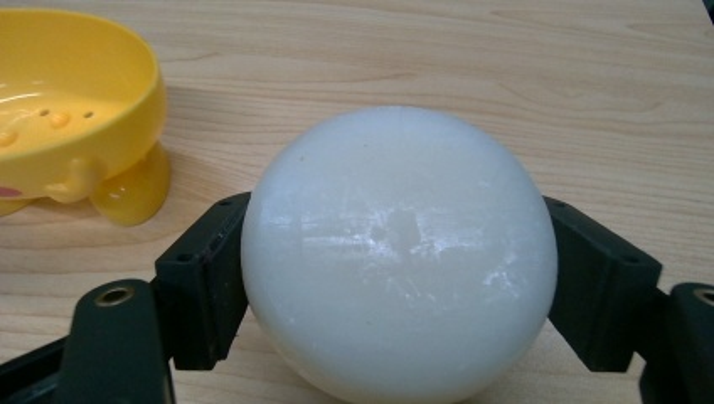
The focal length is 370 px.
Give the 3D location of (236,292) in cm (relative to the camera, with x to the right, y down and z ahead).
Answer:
(-2.5, 1.9, 7.8)

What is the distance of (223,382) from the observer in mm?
123

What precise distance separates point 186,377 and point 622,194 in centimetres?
18.4

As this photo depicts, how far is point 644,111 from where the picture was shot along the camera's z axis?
0.177 meters

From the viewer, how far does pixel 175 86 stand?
0.645 feet

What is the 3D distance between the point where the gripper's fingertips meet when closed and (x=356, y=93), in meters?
0.099

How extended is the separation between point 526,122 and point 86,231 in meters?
0.204

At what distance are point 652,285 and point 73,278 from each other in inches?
7.23

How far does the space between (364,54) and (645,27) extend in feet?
0.533

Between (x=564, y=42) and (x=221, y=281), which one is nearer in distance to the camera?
(x=221, y=281)

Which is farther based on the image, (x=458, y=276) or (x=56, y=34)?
(x=56, y=34)

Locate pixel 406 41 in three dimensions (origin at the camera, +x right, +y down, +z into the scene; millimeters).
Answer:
(29, -92, 209)

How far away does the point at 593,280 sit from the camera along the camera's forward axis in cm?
7.0

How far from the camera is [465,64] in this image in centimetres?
19.8

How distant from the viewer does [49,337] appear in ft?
0.437

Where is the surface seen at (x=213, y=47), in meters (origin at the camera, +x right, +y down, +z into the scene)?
(-0.083, -0.090, 0.212)

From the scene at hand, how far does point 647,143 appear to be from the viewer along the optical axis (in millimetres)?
168

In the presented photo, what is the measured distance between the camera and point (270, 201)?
7.3 cm

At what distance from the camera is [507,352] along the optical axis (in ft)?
0.214

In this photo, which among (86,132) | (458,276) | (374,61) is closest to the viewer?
(458,276)

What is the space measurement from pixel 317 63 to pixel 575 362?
0.593ft

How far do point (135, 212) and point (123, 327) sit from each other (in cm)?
11.1

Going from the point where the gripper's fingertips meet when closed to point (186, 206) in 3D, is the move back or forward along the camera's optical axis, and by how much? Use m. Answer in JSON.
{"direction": "forward", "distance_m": 0.046}

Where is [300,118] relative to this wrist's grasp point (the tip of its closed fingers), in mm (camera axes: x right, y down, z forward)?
(-36, -48, 69)

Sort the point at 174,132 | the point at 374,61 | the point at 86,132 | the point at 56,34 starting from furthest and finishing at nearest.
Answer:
the point at 374,61, the point at 174,132, the point at 56,34, the point at 86,132

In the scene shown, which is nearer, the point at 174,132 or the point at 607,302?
the point at 607,302

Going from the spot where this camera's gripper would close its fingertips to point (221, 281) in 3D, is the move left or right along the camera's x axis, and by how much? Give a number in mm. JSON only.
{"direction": "left", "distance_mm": 35}
